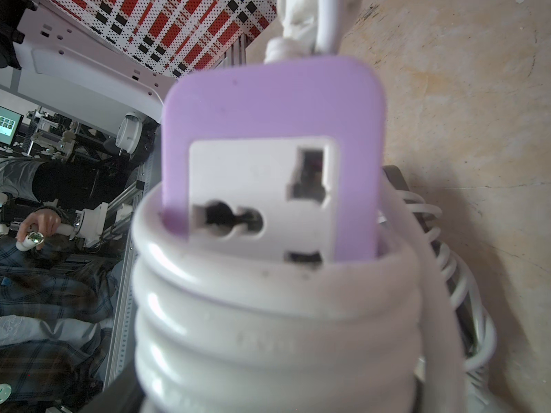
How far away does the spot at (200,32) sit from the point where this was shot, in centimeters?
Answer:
Around 60.1 centimeters
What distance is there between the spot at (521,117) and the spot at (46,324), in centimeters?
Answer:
Around 120.2 centimeters
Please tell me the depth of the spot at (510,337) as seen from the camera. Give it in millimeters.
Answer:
Around 203 millimeters
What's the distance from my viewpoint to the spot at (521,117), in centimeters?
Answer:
Around 23.2 centimeters
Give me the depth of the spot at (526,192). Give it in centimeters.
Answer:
Around 21.8 centimeters
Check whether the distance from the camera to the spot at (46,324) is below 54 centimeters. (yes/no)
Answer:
No
